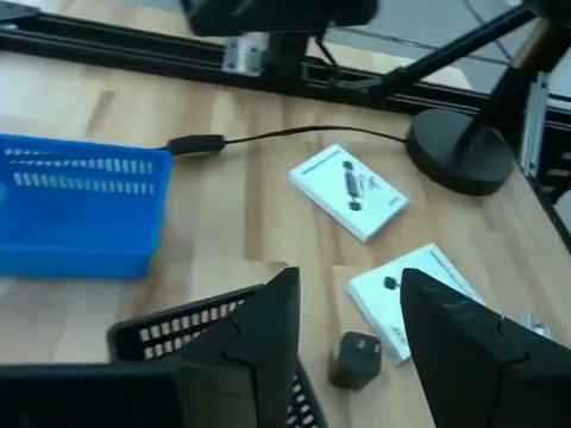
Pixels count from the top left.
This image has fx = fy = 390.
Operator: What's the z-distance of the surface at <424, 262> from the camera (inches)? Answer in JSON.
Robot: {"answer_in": 15.1}
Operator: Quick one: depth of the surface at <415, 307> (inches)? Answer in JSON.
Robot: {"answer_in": 3.5}
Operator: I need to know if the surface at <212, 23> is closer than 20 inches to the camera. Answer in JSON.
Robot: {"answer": true}
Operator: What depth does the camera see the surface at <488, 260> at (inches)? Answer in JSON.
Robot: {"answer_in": 16.6}
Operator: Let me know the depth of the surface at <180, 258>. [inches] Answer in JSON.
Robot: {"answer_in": 14.0}
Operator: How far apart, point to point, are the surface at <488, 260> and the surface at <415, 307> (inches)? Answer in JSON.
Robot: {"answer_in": 15.3}
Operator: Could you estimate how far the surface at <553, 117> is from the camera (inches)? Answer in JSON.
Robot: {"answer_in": 24.5}
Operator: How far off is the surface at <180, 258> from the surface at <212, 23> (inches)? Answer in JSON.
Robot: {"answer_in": 7.7}
